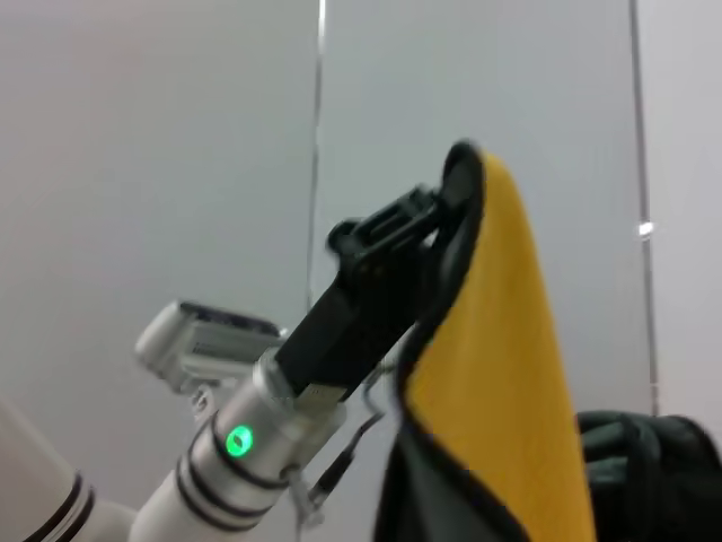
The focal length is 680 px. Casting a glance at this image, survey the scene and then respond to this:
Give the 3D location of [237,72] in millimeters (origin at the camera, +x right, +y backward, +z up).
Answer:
(-130, -683, 199)

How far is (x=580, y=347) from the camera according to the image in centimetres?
72.6

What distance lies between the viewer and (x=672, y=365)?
72.3cm

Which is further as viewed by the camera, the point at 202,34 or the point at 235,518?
the point at 202,34

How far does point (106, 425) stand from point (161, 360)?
22.6cm

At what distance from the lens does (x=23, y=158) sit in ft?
2.056

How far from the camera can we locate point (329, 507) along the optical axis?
63.6 centimetres

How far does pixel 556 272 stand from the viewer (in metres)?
0.733

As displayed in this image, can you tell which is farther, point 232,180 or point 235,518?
point 232,180

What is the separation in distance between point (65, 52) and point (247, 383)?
437 mm

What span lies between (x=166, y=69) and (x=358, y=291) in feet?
1.443

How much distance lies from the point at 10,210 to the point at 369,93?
0.359m

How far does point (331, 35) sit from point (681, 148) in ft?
1.265

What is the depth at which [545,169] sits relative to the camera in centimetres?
74.6

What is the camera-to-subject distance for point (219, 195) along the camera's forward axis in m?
0.661

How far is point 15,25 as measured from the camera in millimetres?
642

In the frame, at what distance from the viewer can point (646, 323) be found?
745 millimetres

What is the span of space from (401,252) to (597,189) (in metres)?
0.499

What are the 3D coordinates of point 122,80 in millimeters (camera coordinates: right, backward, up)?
(-234, -657, 183)

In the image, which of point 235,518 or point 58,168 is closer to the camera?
point 235,518

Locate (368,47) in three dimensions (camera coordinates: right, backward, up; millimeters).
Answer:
(0, -718, 235)
